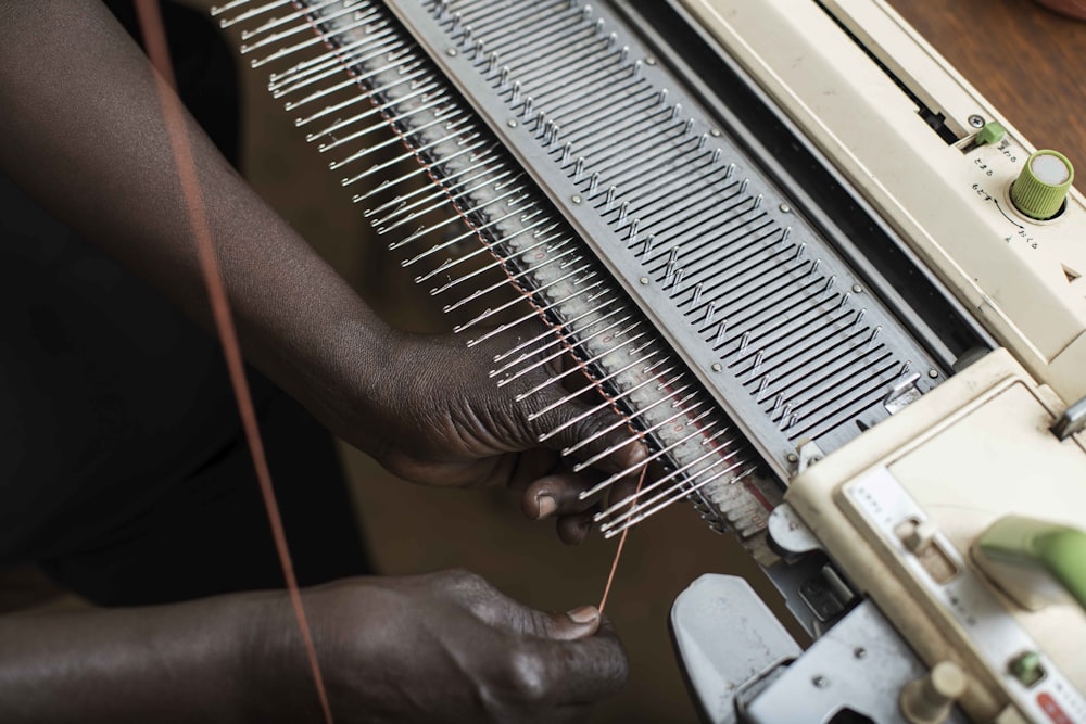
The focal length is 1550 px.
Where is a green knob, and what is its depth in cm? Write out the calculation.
Location: (1043, 185)
Endpoints: (1026, 215), (1060, 153)
Size in pixels = sqrt((1060 - 1026)**2 + (215 - 153)**2) = 71 px
Real size ~ 2.7 cm
Distance from the camera = focal length * real size / size in pixels = 1550 * 2.7 / 71 = 58.9 cm
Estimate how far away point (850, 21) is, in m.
0.647
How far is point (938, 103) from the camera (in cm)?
62.8
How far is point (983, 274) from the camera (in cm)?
59.4
